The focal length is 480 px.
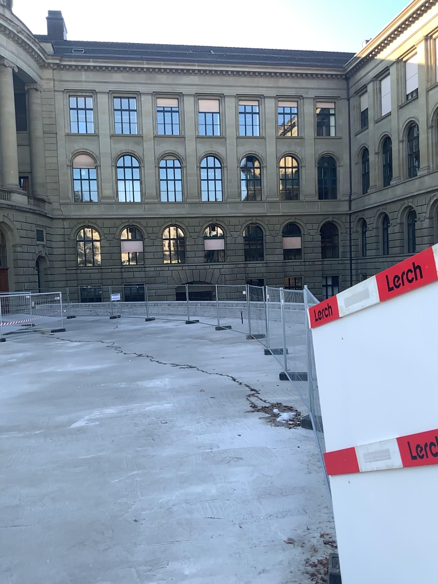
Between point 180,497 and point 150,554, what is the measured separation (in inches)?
35.2

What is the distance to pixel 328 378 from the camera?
3.31 metres

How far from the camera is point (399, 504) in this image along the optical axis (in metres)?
2.48

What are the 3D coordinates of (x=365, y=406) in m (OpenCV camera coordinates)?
(0.86, 0.70, 2.82)

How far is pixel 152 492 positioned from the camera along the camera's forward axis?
16.4ft

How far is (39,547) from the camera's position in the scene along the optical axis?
13.5 ft

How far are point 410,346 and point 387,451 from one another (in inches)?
24.7

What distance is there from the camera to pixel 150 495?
16.2ft

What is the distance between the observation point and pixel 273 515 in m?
4.49

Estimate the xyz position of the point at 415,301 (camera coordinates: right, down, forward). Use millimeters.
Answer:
(937, 74, 2305)

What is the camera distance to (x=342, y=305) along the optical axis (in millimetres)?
2969

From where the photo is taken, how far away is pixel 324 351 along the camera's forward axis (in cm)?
333

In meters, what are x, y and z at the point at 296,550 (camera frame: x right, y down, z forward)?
(0.65, 2.17, 3.98)

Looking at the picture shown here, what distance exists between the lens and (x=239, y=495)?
487 cm
